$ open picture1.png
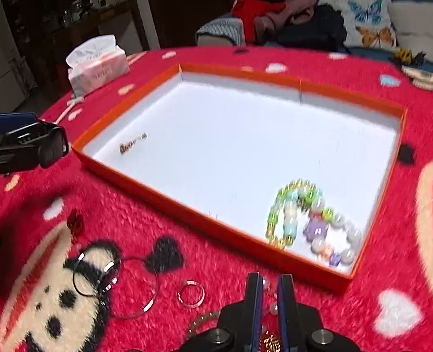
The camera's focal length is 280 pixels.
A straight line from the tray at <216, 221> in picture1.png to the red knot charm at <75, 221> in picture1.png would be 15 centimetres long.
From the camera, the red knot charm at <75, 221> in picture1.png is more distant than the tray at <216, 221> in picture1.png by 7 centimetres.
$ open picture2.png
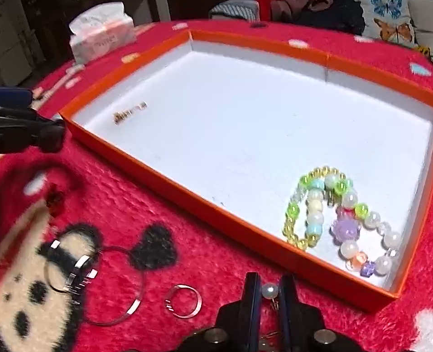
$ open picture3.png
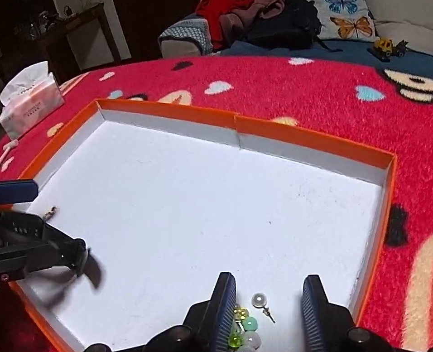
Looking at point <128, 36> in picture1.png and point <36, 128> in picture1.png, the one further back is point <128, 36> in picture1.png.
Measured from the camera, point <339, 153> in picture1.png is 23 centimetres away.
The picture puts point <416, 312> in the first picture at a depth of 12 centimetres.
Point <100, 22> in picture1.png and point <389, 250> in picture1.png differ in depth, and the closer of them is point <389, 250> in picture1.png.
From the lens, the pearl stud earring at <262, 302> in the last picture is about 13 centimetres away.
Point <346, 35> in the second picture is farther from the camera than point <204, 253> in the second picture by 20 centimetres.
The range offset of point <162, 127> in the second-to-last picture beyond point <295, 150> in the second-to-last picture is 5 centimetres.
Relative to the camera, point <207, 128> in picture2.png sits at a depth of 22 centimetres.
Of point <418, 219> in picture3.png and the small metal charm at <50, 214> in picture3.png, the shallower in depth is point <418, 219> in picture3.png.
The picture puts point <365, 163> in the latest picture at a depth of 16 centimetres.
